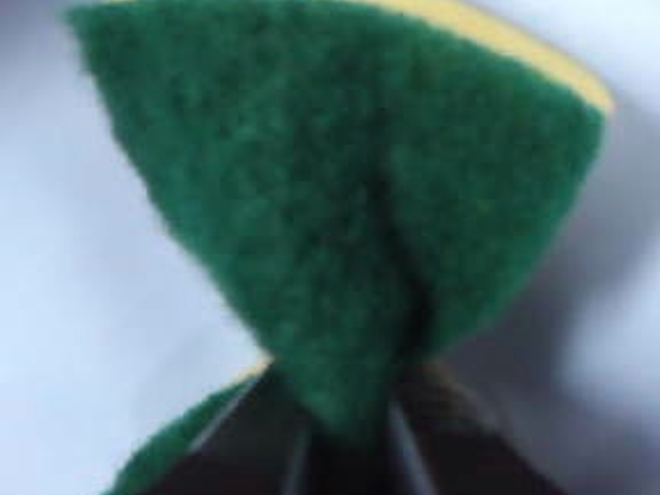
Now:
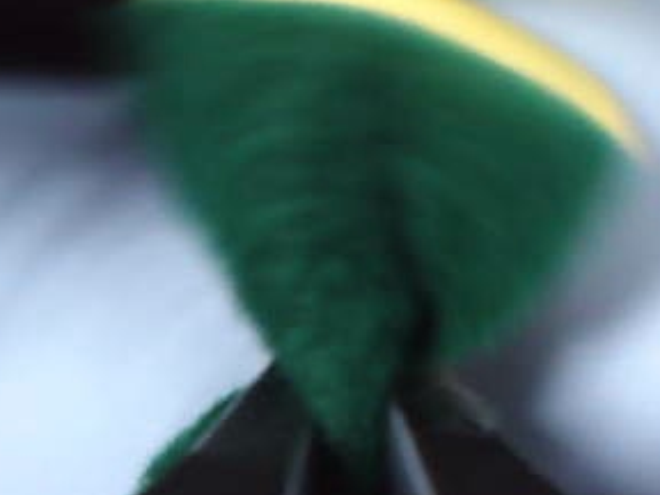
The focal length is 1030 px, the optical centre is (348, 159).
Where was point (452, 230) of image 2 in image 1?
moved
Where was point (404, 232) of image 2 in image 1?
moved
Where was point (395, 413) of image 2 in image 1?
on the gripper
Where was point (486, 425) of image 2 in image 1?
on the gripper
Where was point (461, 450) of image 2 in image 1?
on the gripper
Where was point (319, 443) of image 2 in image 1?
on the gripper
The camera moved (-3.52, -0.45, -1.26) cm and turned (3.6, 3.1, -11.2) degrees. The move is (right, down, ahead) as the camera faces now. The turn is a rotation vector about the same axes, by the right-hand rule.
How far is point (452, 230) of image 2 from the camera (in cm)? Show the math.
In image 1: it moved, so can't triangulate
Estimated depth ~ 16.7 cm
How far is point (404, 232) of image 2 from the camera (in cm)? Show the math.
In image 1: it moved, so can't triangulate
Estimated depth ~ 15.1 cm
